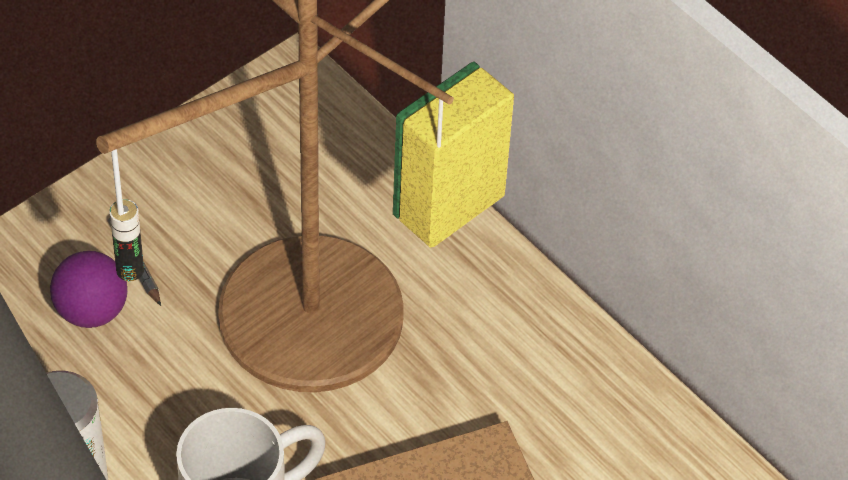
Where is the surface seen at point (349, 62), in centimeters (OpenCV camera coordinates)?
(-8.9, -21.2, 310.2)

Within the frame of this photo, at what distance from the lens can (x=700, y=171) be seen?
6.808 ft

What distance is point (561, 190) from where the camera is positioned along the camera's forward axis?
227.6cm

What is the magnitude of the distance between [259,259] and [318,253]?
0.094 metres

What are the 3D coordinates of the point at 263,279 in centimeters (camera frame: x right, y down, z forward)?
(-12.0, 2.9, 194.2)

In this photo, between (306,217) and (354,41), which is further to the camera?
(306,217)

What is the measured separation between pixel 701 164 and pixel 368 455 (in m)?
0.392

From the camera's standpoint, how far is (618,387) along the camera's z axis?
1.911 meters

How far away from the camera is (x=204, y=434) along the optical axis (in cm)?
179.3

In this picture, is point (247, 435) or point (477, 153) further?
point (247, 435)

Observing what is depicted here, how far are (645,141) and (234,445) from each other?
1.603 feet

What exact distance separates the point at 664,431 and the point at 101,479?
0.631m

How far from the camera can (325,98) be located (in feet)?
6.780

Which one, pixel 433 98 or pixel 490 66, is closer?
pixel 433 98

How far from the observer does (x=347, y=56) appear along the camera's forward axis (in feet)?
10.195

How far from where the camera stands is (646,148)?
212.3 cm

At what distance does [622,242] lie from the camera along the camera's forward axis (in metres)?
2.239
